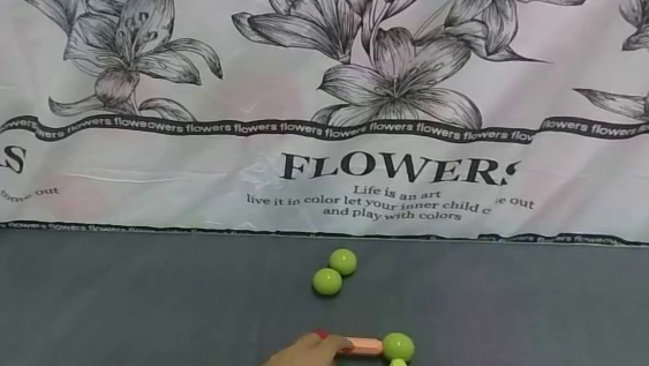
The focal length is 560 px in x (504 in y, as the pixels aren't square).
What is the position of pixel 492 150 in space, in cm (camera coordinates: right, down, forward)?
(19.6, -4.3, 66.8)

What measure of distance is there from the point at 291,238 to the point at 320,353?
0.860ft

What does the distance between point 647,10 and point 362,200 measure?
15.19 inches

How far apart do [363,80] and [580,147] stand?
0.29m

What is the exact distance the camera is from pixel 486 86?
61.0cm

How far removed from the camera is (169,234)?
75.6cm

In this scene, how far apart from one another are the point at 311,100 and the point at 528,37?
0.23 metres

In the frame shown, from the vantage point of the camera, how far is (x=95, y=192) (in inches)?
28.13

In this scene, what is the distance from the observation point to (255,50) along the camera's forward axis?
0.57m

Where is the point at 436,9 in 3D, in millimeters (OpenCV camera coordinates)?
(109, -188, 546)

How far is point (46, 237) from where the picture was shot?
2.451 ft

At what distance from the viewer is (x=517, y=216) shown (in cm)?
74.5

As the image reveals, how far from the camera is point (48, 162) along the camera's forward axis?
2.196 feet

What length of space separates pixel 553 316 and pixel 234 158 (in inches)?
17.09

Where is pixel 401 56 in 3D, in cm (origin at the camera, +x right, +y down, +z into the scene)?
(8.0, -14.5, 57.8)

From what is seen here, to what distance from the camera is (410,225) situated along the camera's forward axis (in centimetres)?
76.1

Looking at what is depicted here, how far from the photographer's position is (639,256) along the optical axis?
2.574 feet
